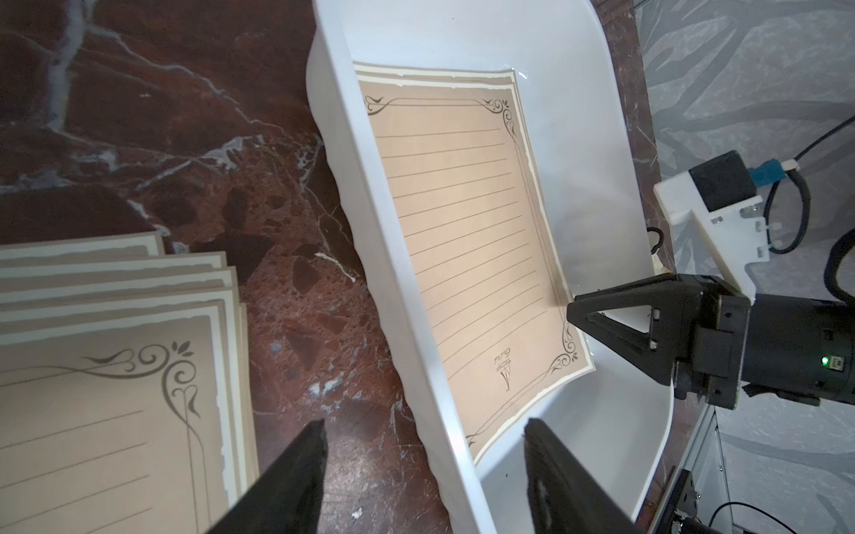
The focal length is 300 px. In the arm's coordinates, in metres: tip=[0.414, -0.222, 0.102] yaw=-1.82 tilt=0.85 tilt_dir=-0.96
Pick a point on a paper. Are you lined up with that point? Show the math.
Paper: pixel (446, 119)
Where the gripper would land if lowered vertically: (331, 382)
Gap right in the image ≈ 0.076 m
Gap up in the image ≈ 0.168 m
Image right, in the arm's axes = (cos(yaw), sin(yaw)) = (cos(-1.82), sin(-1.82)) = (-0.247, -0.969)
Image up, in the arm's axes = (-sin(yaw), cos(yaw)) = (0.969, -0.247)
Move = gap right × image right + gap up × image up = 0.076 × (-0.247, -0.969) + 0.168 × (0.969, -0.247) = (0.144, -0.115) m
Goal = tip + move = (0.414, -0.222) + (0.144, -0.115) = (0.558, -0.337) m
Distance to move = √(0.144² + (-0.115)²) = 0.184 m
Lined up (within 0.02 m)? 0.184 ≥ 0.02, so no
